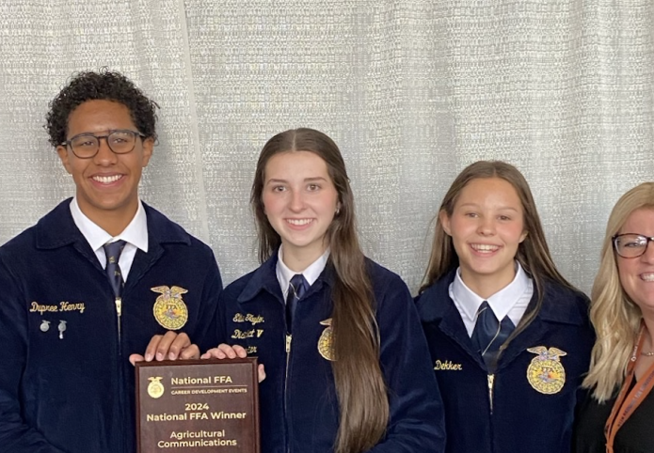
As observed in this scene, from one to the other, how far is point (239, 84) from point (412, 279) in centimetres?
82

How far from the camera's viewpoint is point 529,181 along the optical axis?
270 cm

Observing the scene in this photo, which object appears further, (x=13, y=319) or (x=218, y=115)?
(x=218, y=115)

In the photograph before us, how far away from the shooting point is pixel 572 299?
7.43 feet

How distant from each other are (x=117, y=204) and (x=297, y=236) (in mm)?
483

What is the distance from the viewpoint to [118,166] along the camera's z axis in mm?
2202

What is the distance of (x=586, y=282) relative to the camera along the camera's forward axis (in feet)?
8.93

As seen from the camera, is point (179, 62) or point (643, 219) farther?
point (179, 62)

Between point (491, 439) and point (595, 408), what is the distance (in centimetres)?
26

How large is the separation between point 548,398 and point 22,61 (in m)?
1.84

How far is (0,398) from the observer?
2053 mm

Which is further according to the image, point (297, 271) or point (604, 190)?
point (604, 190)

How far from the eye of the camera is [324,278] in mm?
2160

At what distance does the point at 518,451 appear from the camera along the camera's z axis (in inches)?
83.2

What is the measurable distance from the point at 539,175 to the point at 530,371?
2.55 ft

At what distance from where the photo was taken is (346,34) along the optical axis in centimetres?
268

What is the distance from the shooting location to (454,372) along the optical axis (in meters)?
2.19

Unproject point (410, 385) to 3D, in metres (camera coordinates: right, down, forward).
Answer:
(0.20, 0.39, 2.09)

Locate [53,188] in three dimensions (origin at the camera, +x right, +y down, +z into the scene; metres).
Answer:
(-0.86, -0.12, 2.66)

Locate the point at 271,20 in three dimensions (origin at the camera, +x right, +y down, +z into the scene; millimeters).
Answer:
(-174, -641, 2663)

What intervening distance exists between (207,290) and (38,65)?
97 centimetres
